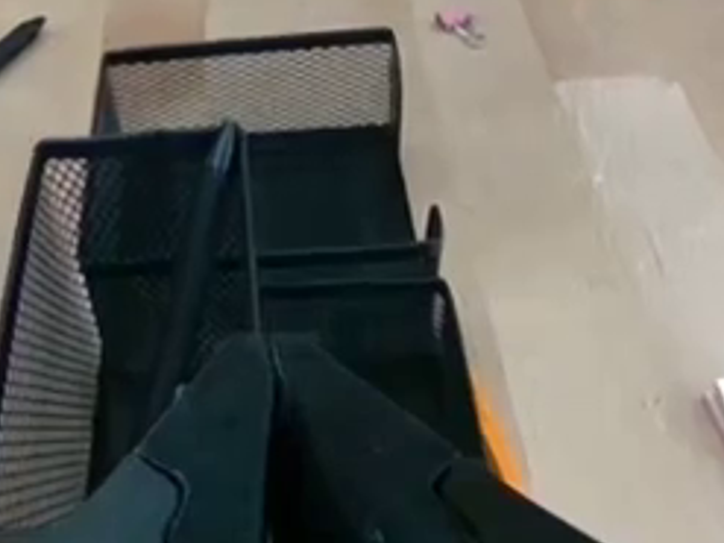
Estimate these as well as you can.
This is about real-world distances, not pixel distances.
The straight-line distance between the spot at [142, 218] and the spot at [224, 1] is 0.24 meters.
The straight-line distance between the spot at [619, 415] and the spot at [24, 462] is 0.18 meters.
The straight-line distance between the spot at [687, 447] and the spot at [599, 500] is 0.03 meters.
